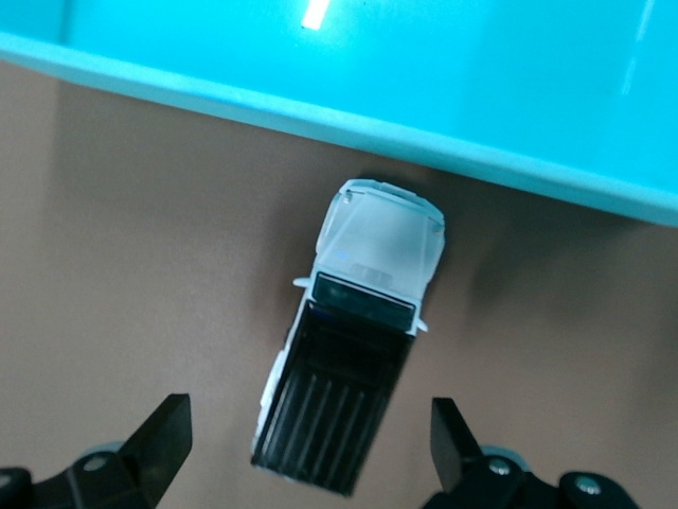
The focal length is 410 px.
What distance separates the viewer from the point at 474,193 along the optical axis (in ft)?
0.622

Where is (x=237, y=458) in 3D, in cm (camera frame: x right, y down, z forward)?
(-5.3, 10.4, 20.9)

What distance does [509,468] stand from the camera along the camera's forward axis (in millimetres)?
102

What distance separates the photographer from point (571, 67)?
7.15 inches

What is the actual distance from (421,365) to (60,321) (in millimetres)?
180

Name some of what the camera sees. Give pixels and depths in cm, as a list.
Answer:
- jeep (355, 329): 14.9 cm
- bin wall (318, 116): 11.8 cm

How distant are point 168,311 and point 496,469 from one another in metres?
0.160

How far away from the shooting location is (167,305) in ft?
0.657

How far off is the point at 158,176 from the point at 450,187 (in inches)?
5.40

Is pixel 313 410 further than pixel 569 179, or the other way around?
pixel 313 410

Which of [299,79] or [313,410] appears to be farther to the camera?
[299,79]

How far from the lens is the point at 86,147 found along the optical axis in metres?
0.192

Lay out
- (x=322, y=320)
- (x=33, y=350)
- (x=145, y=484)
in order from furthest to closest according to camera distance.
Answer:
1. (x=33, y=350)
2. (x=322, y=320)
3. (x=145, y=484)

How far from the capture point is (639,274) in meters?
0.192

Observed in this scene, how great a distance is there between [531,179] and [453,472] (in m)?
0.094

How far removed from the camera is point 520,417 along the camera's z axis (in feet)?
0.662

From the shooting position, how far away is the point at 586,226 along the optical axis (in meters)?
0.190

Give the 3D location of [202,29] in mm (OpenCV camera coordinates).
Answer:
(-63, -102, 183)
